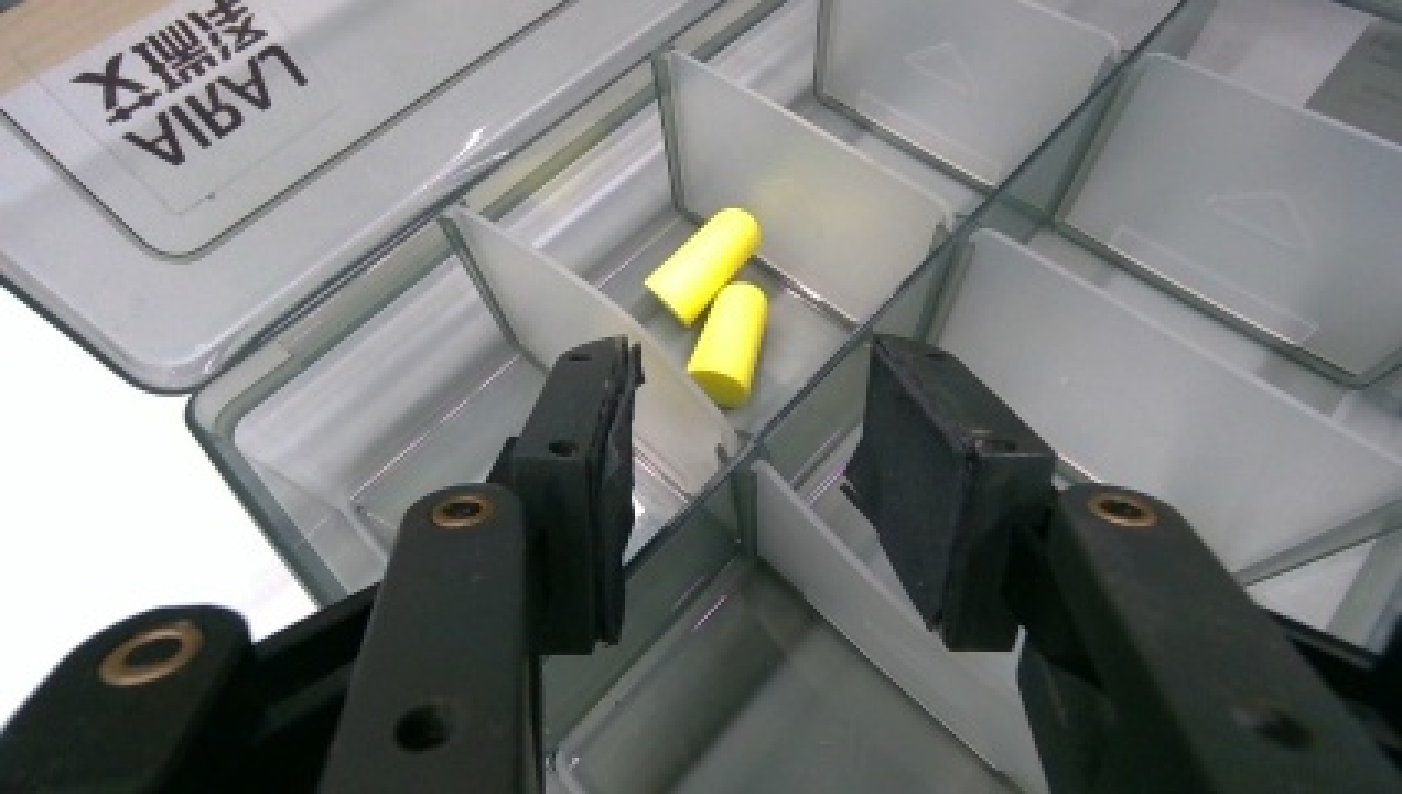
If you sort the lid and the yellow foam earplug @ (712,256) by negative x ascending, which is at index 0, the lid or the yellow foam earplug?
(A) the lid
(B) the yellow foam earplug
-> B
Asked which side of the yellow foam earplug the lid is on, which answer would be a lie, right or left?
(A) left
(B) right
-> B
